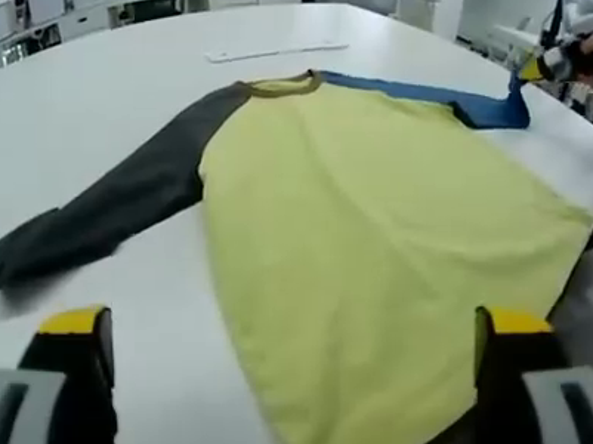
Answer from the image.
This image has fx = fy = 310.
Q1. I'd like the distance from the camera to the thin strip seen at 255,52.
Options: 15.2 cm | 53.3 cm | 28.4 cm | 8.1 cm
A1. 53.3 cm

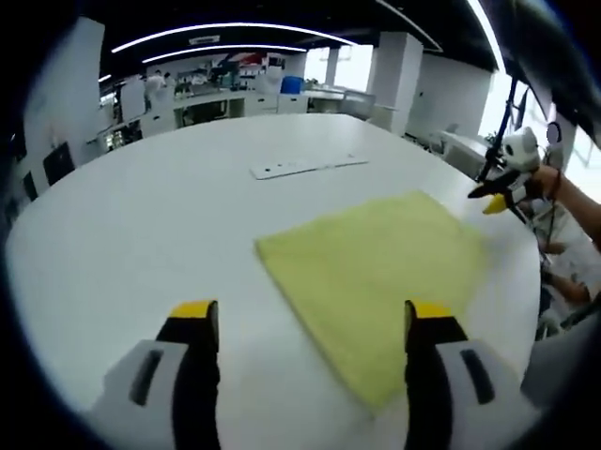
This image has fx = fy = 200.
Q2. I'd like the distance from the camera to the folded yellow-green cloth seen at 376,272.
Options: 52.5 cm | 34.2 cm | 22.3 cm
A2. 22.3 cm

